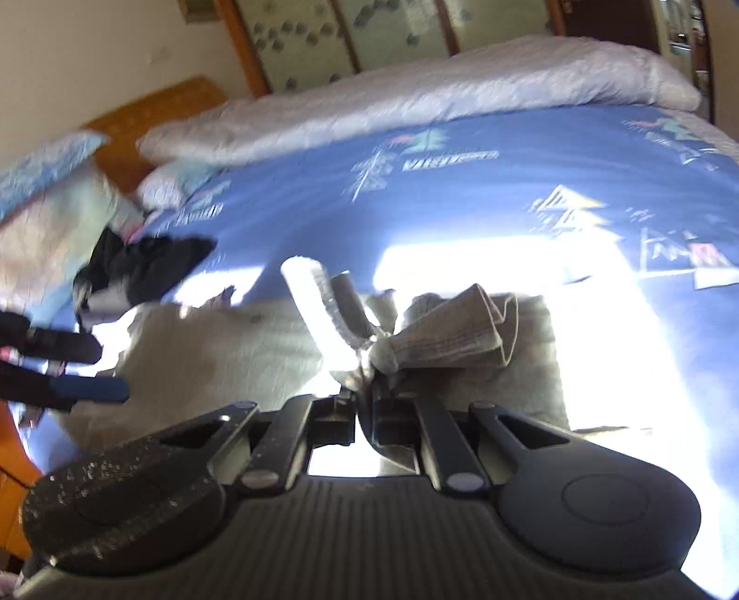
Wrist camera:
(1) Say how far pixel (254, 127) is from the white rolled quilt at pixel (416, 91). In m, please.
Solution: 0.684
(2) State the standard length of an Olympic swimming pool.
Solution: An Olympic swimming pool is 50 metres long.
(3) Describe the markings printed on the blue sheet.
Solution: Pale tree shapes and lettering
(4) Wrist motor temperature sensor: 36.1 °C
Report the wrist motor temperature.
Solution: 36.1 °C
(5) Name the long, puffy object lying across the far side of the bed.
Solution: It is a pale quilt, rolled or folded up.
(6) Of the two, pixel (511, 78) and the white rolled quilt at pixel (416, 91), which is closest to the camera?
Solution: pixel (511, 78)
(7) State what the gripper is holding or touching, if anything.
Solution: The gripper is pinching a bunched-up piece of greyish fabric.
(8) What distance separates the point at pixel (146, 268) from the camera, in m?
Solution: 0.499
